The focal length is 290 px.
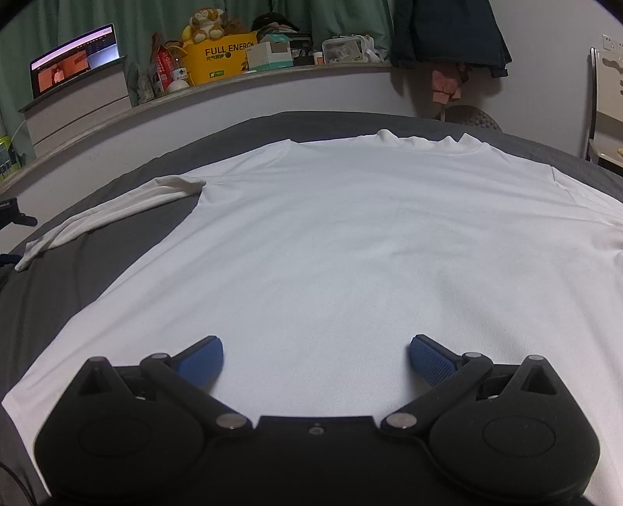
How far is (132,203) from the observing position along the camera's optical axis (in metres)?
0.364

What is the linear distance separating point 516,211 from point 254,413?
0.282 metres

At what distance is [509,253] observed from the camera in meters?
0.190

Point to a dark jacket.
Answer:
(447, 30)

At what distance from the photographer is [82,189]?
50.0cm

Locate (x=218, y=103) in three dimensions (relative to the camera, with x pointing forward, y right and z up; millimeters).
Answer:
(693, -286, 474)

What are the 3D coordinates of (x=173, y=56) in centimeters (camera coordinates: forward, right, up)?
(85.2, -60.9, 89.3)

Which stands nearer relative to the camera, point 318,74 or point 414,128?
point 414,128

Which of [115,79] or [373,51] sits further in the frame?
[373,51]

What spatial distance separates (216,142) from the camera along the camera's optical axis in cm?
61.7

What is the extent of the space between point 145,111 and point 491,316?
792mm

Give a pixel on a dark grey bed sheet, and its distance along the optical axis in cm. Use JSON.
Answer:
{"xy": [93, 249], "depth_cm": 29.4}

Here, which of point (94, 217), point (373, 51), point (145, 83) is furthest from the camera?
point (373, 51)

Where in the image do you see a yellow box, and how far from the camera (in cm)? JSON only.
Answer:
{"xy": [219, 56], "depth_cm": 91.5}

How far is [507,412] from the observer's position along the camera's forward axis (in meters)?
0.053

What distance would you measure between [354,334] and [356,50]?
1.411 meters

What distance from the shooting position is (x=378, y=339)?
0.153m

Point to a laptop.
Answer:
[76,60]

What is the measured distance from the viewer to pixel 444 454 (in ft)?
0.149

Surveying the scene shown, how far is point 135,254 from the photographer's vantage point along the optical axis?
10.46 inches

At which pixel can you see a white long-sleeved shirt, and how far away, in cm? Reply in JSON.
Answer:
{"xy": [331, 241], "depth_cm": 22.8}

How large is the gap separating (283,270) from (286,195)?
0.406ft
